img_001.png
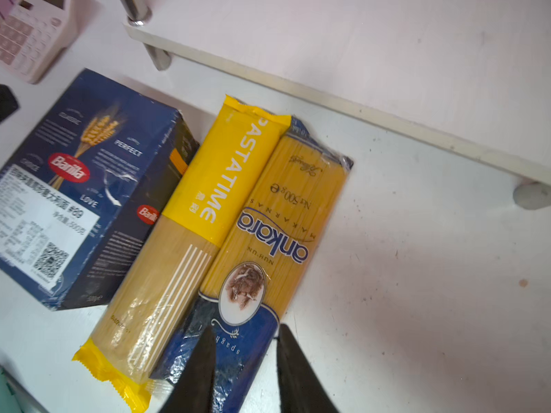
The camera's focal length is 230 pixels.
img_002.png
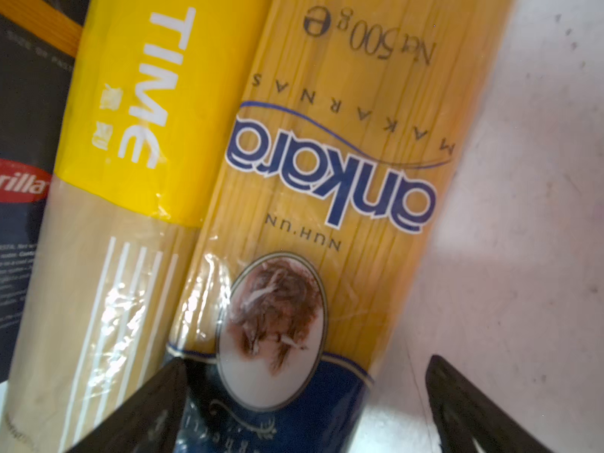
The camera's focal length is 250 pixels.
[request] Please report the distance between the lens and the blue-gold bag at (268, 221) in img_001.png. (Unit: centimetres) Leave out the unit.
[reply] 23.4
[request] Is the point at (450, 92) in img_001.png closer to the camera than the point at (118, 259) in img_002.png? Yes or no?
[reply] no
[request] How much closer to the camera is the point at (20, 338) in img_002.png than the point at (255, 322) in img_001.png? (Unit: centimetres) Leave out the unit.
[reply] 9.6
